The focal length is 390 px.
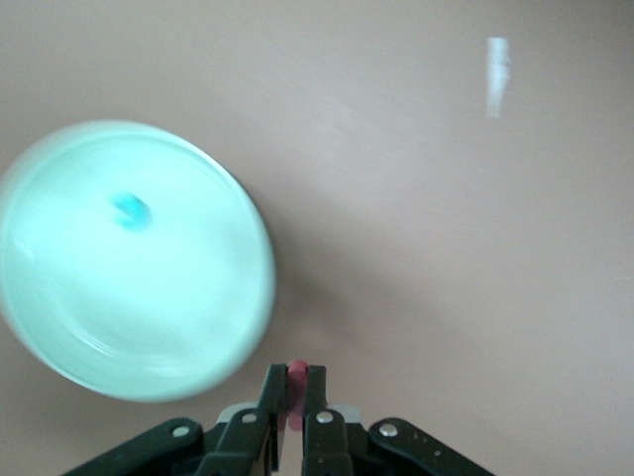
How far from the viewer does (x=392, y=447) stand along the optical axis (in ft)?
0.332

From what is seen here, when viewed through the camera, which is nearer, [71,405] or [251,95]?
[251,95]

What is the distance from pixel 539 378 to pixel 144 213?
0.332 m

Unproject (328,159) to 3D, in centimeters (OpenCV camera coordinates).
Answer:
(0.6, -6.1, 28.0)

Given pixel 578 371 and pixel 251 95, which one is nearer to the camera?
pixel 251 95

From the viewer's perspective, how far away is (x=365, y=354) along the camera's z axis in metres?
0.303

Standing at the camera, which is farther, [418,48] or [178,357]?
[178,357]

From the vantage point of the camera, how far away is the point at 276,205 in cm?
28.7

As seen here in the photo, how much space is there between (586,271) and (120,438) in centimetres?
39.9

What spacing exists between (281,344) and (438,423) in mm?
144

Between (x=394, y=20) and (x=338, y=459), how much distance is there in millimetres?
273

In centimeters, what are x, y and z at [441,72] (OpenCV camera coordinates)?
(8.5, -11.9, 26.9)

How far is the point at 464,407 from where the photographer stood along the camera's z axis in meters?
0.308

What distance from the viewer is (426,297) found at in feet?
0.968

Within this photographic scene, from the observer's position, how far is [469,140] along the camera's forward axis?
0.905ft

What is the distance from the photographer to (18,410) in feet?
1.044

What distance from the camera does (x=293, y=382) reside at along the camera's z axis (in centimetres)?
15.3
